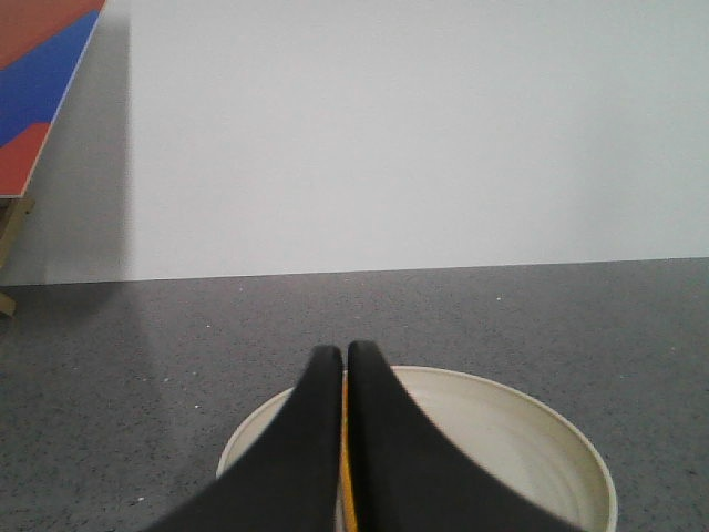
The distance between the camera and the spot at pixel (x=456, y=150) comes out to 66.6 cm.
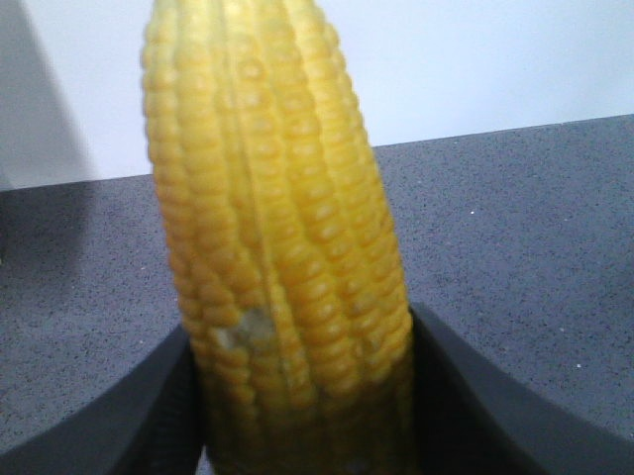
The distance between the camera and the spot at pixel (x=202, y=261) comes out to 8.9 cm.
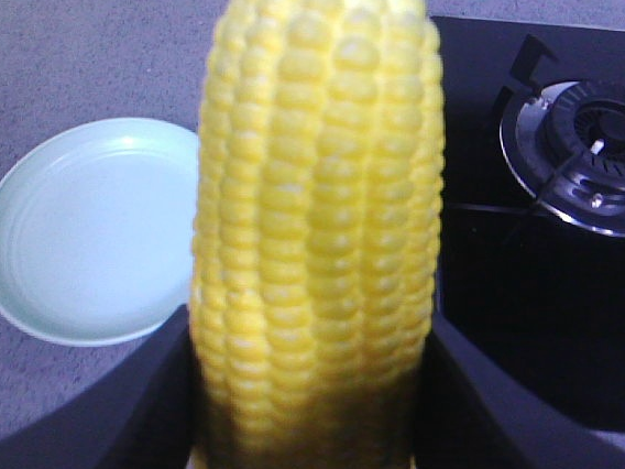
The distance between the camera and the spot at pixel (x=536, y=304) comes out to 42.0 cm.
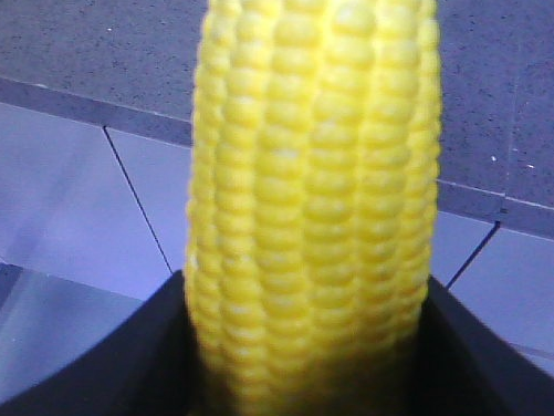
The distance between the camera and the spot at pixel (x=532, y=230) comes out to 48.4 cm.
